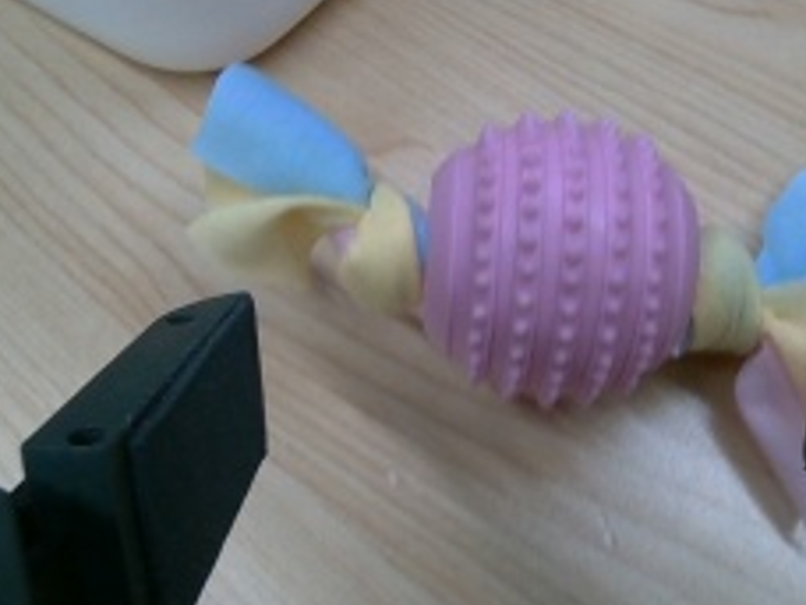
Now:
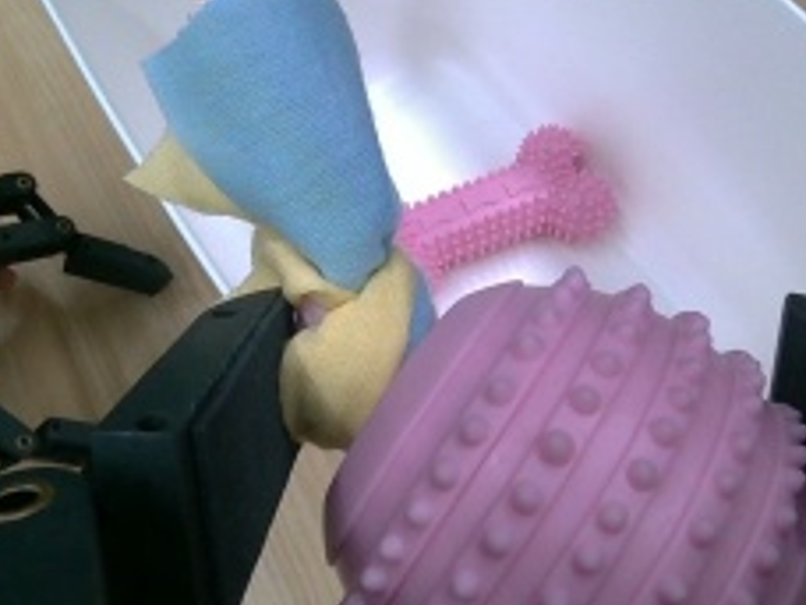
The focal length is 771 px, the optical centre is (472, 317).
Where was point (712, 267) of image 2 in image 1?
out of view
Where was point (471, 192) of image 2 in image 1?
out of view
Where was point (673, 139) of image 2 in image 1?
out of view
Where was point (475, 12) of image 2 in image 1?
out of view
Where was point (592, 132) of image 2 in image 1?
out of view
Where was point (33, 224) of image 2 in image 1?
out of view
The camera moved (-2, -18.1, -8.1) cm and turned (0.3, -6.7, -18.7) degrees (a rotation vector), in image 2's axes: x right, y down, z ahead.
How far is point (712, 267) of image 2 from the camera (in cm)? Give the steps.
In image 1: out of view, so can't triangulate
Depth: about 31.6 cm
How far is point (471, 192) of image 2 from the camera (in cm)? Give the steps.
In image 1: out of view, so can't triangulate
Depth: about 33.4 cm
